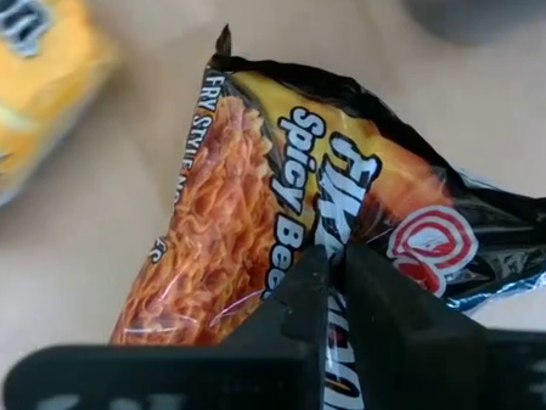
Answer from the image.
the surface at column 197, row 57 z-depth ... 13.0 cm
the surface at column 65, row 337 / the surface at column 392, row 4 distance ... 15.9 cm
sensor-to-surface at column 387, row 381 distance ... 6.9 cm
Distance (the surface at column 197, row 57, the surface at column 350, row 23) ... 5.0 cm
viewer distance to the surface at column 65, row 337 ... 14.7 cm
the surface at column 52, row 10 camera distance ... 10.4 cm
